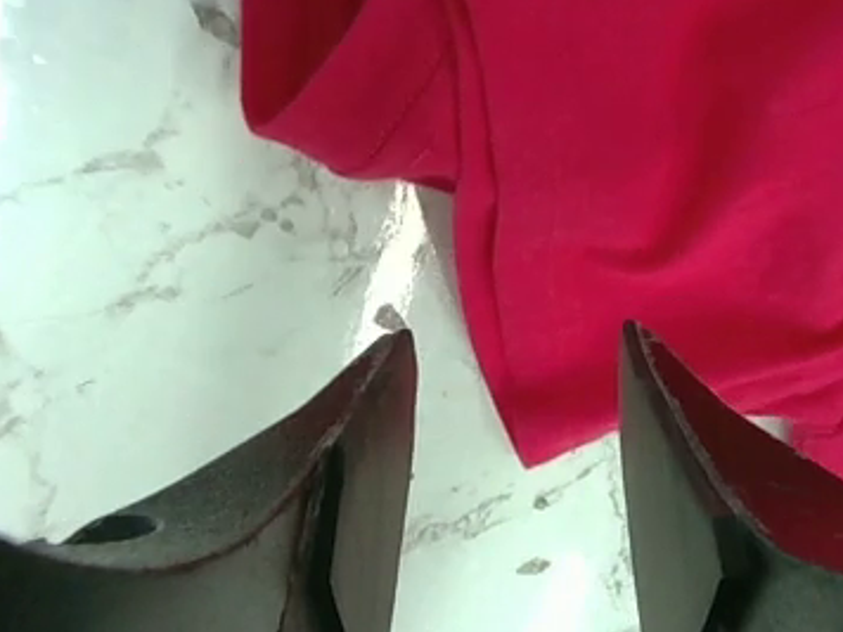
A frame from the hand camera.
Is the red cloth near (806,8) still farther away than 50 mm along the line the tool tip is pointing? Reply YES or NO.
YES
Which way is the red cloth from the gripper, left or right? Reply in plain English.
Measured against the claw, the red cloth lies right.
